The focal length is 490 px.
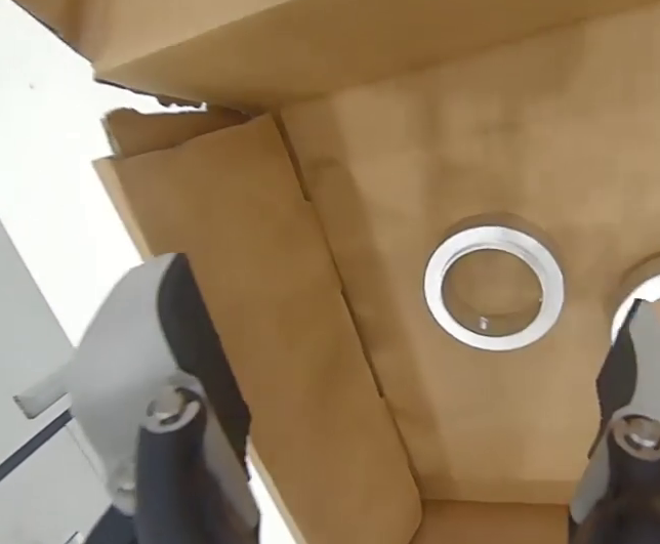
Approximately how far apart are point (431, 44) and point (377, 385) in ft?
0.46

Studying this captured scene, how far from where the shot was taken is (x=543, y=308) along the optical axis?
16.1cm

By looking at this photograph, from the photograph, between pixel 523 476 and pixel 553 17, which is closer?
pixel 553 17

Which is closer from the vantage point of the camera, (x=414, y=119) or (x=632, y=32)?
(x=632, y=32)

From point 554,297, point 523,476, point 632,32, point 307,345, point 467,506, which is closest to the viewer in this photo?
point 632,32

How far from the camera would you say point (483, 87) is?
153 millimetres

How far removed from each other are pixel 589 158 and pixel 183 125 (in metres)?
0.13

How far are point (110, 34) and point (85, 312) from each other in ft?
0.66

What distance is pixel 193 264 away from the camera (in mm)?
148

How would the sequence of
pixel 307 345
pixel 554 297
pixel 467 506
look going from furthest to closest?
pixel 467 506 → pixel 307 345 → pixel 554 297

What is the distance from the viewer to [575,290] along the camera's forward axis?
16.5 centimetres

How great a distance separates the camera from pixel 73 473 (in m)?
0.56

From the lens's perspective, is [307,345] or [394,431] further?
[394,431]

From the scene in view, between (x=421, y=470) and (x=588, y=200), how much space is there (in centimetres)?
14.7

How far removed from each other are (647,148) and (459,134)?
5.9cm

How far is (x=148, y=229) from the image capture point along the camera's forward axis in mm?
140

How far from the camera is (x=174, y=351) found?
0.10 metres

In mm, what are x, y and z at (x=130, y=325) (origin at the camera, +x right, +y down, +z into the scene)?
(-39, 11, 103)

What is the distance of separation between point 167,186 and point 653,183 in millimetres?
146

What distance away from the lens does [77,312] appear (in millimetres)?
293

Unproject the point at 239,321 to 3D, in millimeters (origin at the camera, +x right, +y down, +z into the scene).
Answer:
(-28, 16, 160)

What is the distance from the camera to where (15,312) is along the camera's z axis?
53.9 centimetres

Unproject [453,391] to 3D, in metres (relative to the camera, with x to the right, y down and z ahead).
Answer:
(0.052, 0.051, 0.202)
